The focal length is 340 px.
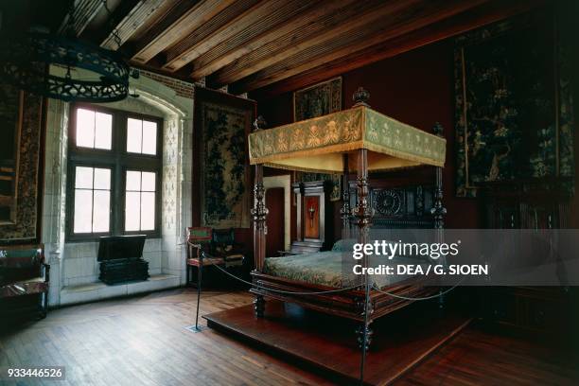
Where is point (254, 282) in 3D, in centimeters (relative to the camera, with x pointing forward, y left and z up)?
(414, 43, -107)

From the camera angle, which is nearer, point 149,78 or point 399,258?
point 399,258

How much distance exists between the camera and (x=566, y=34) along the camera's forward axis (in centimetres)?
383

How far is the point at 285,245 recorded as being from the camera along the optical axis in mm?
7035

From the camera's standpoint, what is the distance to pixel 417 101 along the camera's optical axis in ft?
16.8

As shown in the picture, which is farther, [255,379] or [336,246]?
[336,246]

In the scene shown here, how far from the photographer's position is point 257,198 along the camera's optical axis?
4.04 metres

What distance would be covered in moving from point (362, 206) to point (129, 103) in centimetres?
487

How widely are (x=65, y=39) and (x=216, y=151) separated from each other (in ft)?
14.6

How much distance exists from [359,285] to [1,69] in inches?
131

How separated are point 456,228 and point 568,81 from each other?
209 cm

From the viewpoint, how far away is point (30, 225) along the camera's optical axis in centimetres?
469

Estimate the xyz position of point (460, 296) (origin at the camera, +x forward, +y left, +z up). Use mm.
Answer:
(4398, -2183, -1324)

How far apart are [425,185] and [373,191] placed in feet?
2.85

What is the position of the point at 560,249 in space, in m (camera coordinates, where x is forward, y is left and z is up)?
(3.76, -2.96, -0.61)

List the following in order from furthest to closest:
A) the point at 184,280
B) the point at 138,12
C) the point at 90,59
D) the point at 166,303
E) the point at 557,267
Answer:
the point at 184,280, the point at 166,303, the point at 138,12, the point at 557,267, the point at 90,59

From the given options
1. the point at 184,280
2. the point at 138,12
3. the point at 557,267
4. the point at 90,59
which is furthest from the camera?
the point at 184,280

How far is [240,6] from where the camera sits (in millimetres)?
4246

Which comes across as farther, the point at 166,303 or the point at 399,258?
the point at 166,303

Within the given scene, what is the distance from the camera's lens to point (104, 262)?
543 centimetres

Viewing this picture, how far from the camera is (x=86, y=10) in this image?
4184 millimetres

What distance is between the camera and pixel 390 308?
3340mm

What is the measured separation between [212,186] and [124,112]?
79.7 inches
